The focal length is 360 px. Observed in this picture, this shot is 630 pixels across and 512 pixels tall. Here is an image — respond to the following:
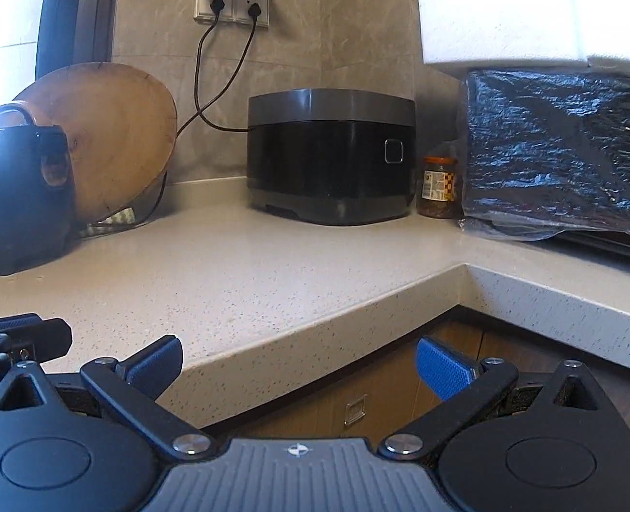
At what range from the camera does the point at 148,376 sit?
102 mm

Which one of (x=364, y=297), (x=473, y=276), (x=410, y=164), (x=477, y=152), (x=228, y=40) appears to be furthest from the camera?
(x=228, y=40)

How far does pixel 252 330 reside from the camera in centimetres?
25.5

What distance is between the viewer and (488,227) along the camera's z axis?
52.3cm

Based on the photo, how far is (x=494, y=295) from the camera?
1.212 ft

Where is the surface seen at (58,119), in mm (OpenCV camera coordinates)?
(-465, -250, 497)

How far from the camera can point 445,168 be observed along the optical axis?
0.634 m

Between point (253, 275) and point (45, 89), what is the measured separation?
0.573m

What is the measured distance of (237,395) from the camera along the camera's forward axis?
9.03 inches

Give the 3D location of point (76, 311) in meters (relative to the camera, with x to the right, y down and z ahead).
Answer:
(-0.210, 0.050, 0.264)

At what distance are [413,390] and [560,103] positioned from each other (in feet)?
1.410

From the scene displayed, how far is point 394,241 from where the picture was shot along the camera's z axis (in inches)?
19.72

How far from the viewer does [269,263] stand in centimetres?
40.2

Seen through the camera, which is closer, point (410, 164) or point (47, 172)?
point (47, 172)

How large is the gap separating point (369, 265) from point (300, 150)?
0.263 m

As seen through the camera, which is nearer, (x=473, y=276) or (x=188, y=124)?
(x=473, y=276)

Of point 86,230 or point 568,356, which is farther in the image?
point 86,230

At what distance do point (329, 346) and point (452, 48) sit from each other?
0.475 meters

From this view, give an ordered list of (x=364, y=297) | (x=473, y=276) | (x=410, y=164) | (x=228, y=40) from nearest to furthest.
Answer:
(x=364, y=297), (x=473, y=276), (x=410, y=164), (x=228, y=40)

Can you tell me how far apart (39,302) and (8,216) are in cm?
13.7

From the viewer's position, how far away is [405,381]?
0.399m

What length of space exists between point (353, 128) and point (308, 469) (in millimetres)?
542

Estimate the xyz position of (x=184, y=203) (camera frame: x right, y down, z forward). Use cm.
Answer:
(-29.0, -11.7, 75.5)
